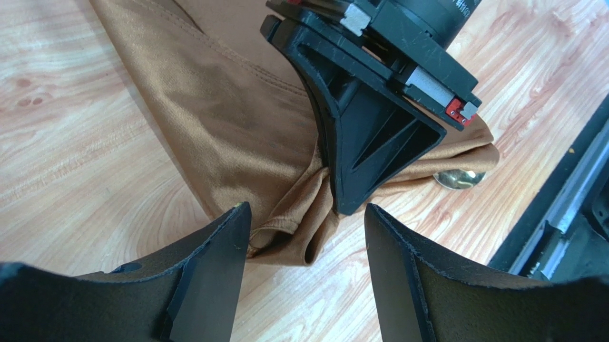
fingertips → the cloth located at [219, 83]: 11 centimetres
